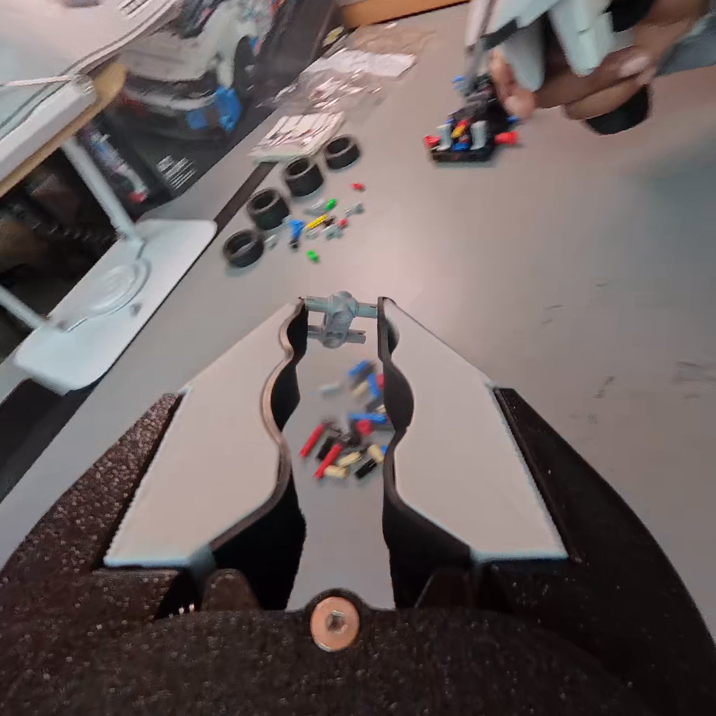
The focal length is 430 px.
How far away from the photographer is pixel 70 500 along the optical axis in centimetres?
7.1

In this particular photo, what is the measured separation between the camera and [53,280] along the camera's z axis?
2125mm

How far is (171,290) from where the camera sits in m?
0.431

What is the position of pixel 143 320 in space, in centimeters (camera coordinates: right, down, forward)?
(-21.0, -3.8, 41.3)

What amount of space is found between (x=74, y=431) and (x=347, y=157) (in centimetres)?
36.7

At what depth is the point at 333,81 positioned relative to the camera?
0.555 m

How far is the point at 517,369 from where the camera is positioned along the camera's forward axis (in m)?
0.253

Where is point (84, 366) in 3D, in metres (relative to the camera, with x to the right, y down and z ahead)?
(-0.262, 0.006, 0.404)

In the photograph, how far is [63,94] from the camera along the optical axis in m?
0.339

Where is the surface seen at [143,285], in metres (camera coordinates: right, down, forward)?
(-0.230, -0.079, 0.449)

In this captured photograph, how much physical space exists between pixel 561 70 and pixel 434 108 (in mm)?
235

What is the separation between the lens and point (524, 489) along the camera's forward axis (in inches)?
2.93

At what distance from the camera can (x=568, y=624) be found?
0.057m

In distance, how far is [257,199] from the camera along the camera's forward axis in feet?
1.436
